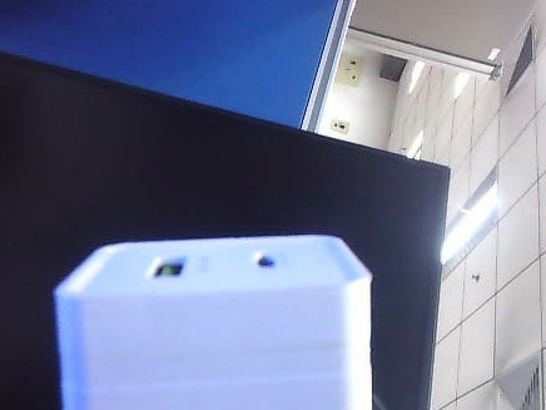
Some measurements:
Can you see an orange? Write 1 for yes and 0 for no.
0
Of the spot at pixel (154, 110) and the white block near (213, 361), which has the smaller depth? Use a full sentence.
Of the spot at pixel (154, 110) and the white block near (213, 361), the one in front from the camera's view is the white block near (213, 361).
